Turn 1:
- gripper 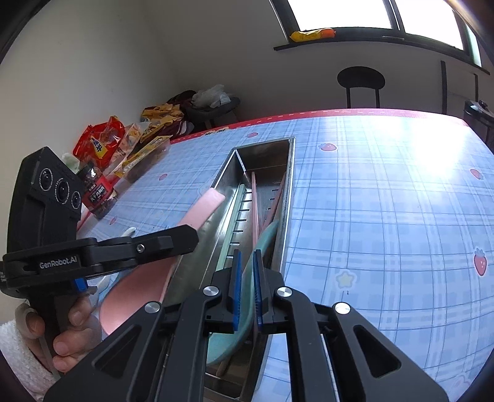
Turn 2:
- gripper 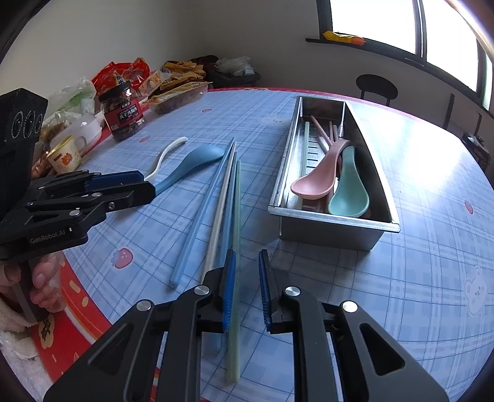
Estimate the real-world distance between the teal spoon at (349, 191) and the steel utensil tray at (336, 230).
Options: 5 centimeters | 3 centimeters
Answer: 5 centimeters
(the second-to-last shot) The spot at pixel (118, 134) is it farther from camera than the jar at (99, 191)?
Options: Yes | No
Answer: Yes
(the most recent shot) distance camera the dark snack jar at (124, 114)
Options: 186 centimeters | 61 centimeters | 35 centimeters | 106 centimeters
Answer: 35 centimeters
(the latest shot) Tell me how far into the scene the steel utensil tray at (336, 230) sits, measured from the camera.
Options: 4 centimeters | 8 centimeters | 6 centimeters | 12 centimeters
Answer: 12 centimeters
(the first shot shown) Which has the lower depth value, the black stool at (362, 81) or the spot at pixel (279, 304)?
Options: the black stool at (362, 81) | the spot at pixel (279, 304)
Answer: the spot at pixel (279, 304)
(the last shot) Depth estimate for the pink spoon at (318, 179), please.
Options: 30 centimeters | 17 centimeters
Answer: 17 centimeters
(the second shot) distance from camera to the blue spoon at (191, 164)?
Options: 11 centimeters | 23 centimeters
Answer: 23 centimeters
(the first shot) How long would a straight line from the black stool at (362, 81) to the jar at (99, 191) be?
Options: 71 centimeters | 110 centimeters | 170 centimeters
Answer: 110 centimeters
